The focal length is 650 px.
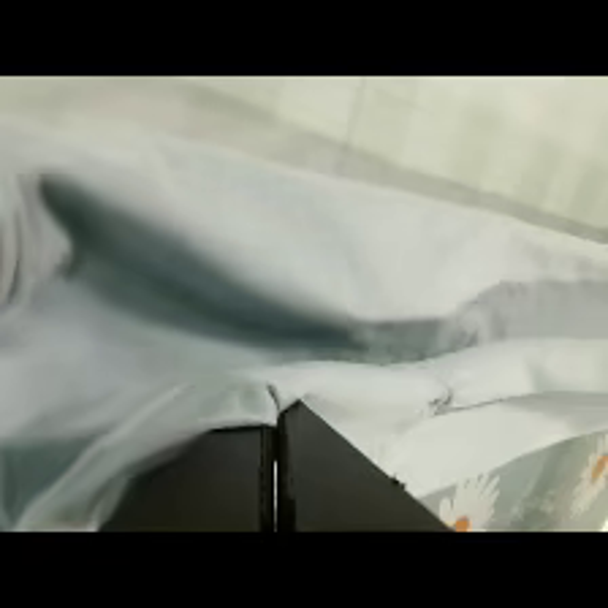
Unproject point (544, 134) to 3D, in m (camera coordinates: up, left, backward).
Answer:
(0.103, -0.149, -0.373)

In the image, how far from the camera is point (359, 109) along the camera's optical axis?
268 millimetres

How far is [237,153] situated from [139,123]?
1.54 inches

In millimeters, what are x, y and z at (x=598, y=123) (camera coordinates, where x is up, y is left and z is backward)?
(118, -195, -403)

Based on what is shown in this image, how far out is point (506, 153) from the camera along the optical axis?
1.162ft

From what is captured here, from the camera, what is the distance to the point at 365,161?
0.28m

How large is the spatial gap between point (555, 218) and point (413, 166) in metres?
0.16

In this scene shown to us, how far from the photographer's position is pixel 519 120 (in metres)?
0.35

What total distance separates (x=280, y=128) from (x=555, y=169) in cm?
22.6

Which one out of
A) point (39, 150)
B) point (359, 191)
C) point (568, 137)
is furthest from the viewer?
point (568, 137)

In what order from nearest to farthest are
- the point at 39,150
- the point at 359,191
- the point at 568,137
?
the point at 39,150, the point at 359,191, the point at 568,137

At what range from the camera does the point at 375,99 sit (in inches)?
10.71

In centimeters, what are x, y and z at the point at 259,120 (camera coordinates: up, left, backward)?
(7.0, 0.9, -23.4)

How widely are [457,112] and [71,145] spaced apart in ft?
0.64

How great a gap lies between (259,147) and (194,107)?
0.03 m

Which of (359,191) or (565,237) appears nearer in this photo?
(359,191)

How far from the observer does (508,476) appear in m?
0.52

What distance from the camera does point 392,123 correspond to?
284mm

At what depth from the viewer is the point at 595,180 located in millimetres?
433

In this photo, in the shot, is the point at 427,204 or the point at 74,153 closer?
the point at 74,153

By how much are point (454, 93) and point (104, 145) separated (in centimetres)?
18.2

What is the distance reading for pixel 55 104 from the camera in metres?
0.18

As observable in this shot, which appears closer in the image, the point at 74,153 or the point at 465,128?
the point at 74,153
